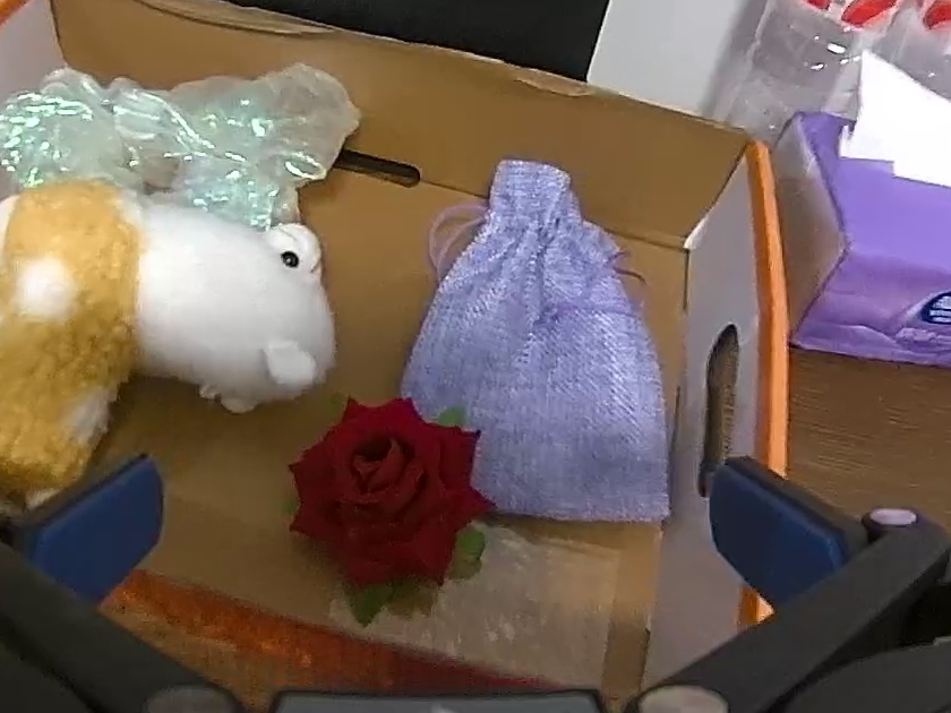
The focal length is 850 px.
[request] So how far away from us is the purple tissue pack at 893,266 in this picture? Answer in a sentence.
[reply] The depth at the purple tissue pack at 893,266 is 30.4 cm.
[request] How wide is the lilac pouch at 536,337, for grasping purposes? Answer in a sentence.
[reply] A grasp on the lilac pouch at 536,337 requires a jaw opening of about 8.5 cm.
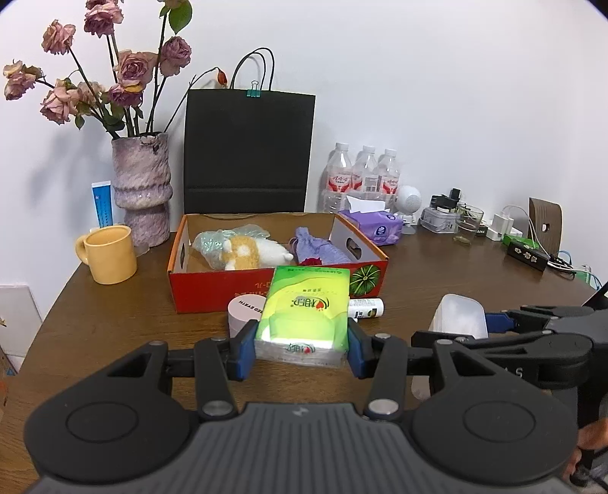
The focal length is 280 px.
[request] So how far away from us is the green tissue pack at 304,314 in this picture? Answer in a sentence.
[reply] The depth at the green tissue pack at 304,314 is 14.5 cm.
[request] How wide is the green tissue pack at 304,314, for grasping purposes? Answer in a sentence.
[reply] A grasp on the green tissue pack at 304,314 requires a jaw opening of about 4.4 cm.
